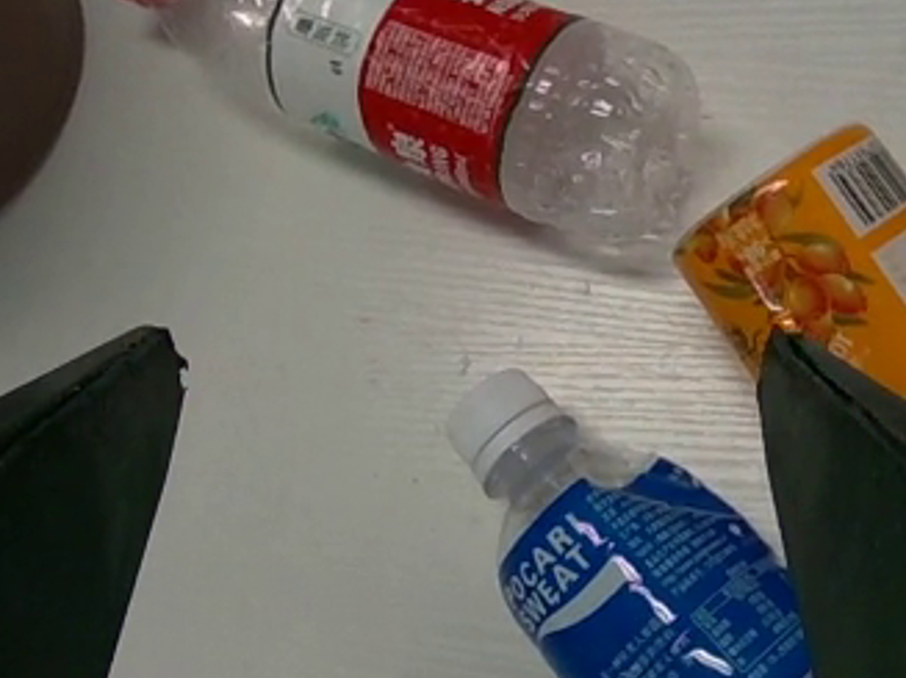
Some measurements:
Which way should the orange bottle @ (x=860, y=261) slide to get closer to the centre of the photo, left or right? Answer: left
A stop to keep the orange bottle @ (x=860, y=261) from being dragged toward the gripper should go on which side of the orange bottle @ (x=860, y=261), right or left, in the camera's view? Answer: left
